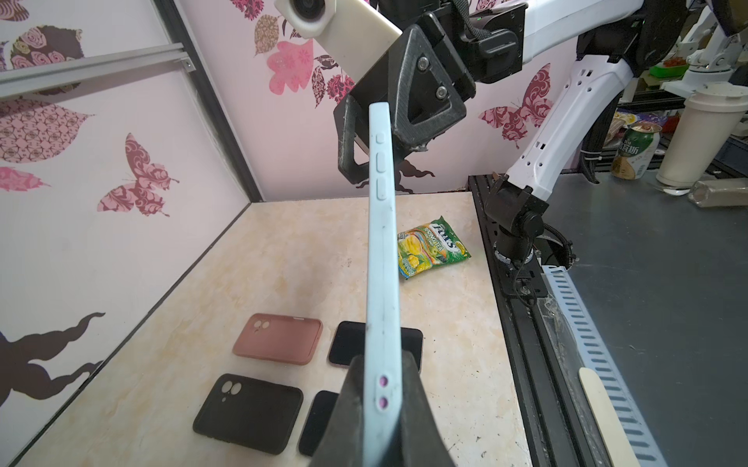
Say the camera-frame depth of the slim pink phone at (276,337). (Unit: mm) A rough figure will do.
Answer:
463
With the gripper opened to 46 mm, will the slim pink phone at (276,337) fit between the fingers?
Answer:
no
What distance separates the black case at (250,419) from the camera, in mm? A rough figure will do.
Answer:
370
